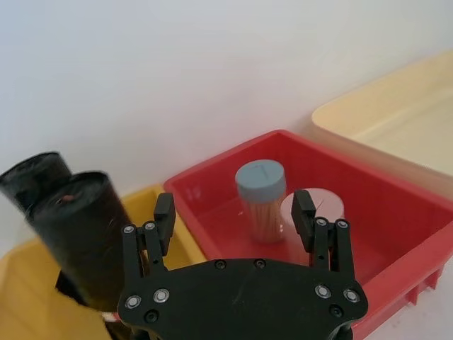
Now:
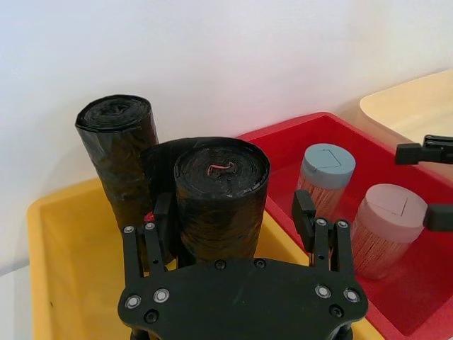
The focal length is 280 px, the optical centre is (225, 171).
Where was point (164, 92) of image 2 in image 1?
[99, 143]
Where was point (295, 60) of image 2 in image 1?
[223, 90]
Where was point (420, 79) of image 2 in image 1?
[382, 77]
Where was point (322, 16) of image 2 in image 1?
[236, 47]
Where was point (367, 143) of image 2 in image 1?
[312, 151]
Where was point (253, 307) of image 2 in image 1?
on the gripper
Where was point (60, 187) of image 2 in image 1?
[27, 240]
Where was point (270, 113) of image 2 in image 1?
[216, 142]
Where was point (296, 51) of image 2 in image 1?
[220, 82]
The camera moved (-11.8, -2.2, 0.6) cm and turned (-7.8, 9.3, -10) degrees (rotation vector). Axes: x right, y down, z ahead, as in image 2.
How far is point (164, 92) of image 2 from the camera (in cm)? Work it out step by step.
Match in image 1: (99, 143)
Lens distortion: small
Corrected for the turn = (99, 143) rotated by (7.8, -9.3, 10) degrees = (46, 71)
Disparity in x = 46 − 164 = -118 px
Pixels from centre = 46 − 225 = -179 px
Depth = (focal length × move right − pixels from centre × move ahead) ÷ disparity = (280 × (-11.8) − (-179) × 0.6) ÷ (-118) = (-3304 − (-107.4)) ÷ (-118) = -3196.6 ÷ (-118) = 27.1 cm
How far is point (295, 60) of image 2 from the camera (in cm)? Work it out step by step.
Match in image 1: (223, 90)
Lens distortion: small
Corrected for the turn = (223, 90) rotated by (7.8, -9.3, 10) degrees = (195, 43)
Disparity in x = 195 − 295 = -100 px
Pixels from centre = 195 − 225 = -30 px
Depth = (focal length × move right − pixels from centre × move ahead) ÷ disparity = (280 × (-11.8) − (-30) × 0.6) ÷ (-100) = (-3304 − (-18)) ÷ (-100) = -3286 ÷ (-100) = 32.9 cm
